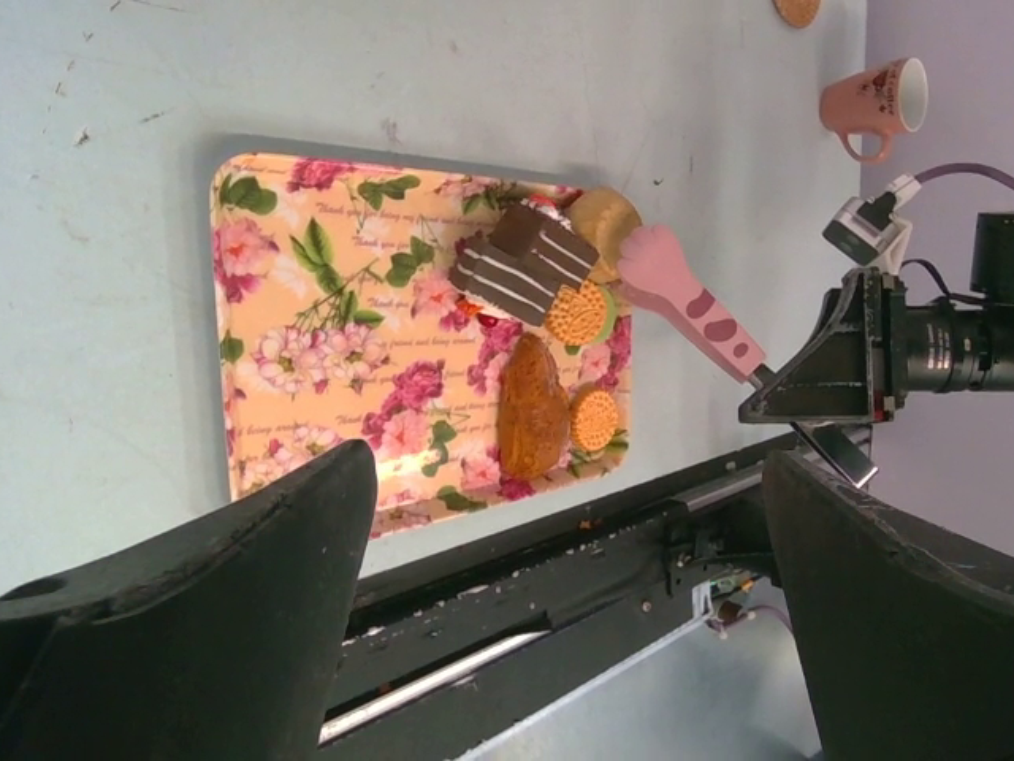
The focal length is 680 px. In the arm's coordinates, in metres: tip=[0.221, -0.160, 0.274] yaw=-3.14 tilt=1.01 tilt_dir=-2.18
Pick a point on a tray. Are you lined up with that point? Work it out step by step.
Tray: at (357, 357)
Where the gripper would land if it went straight down: (219, 372)
Error right in the image ~ 0.076 m
Error up in the image ~ 0.002 m
Image right, in the arm's axes = (cos(yaw), sin(yaw)) = (cos(-3.14), sin(-3.14)) = (-1.000, -0.002)
Image up, in the arm's axes = (-sin(yaw), cos(yaw)) = (0.002, -1.000)
Move = error right * image right + error up * image up = 0.076 * (-1.000, -0.002) + 0.002 * (0.002, -1.000) = (-0.076, -0.002) m
New position = tip + move = (0.221, -0.160) + (-0.076, -0.002) = (0.145, -0.162) m
Distance to move = sqrt((-0.076)**2 + (-0.002)**2) = 0.076 m
Lined up (within 0.02 m)? 0.076 >= 0.02, so no
